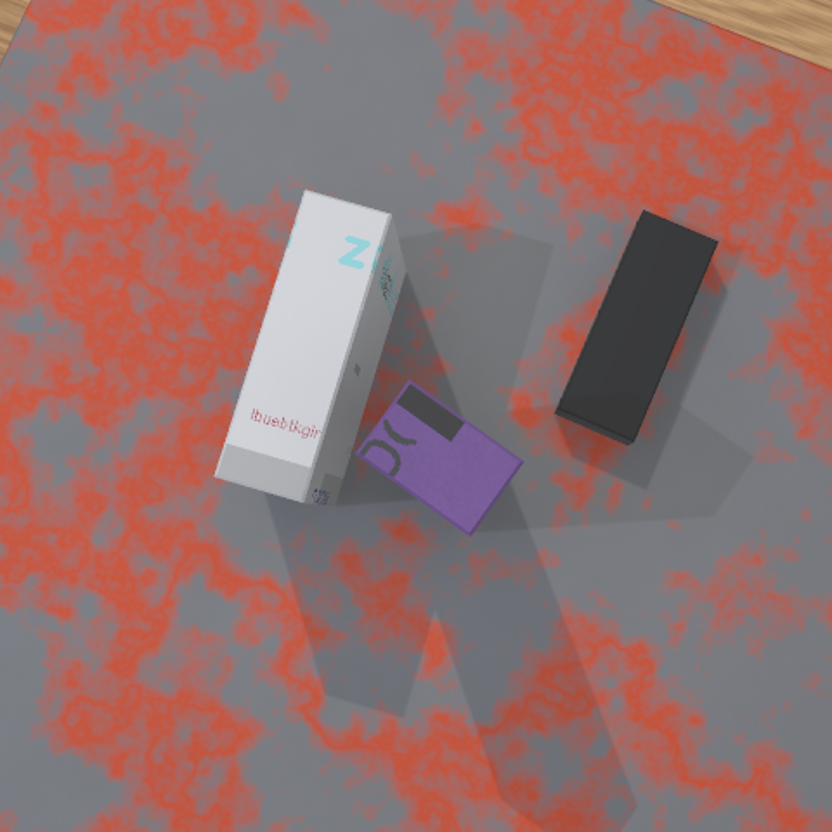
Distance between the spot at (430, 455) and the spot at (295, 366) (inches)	2.1
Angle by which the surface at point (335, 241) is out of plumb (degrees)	90
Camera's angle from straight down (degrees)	7
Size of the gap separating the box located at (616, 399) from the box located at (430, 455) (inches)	1.0
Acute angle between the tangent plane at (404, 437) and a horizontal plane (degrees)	0
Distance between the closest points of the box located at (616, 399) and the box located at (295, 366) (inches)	2.3
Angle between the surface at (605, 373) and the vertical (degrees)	90
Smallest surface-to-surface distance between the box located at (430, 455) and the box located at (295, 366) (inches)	0.5
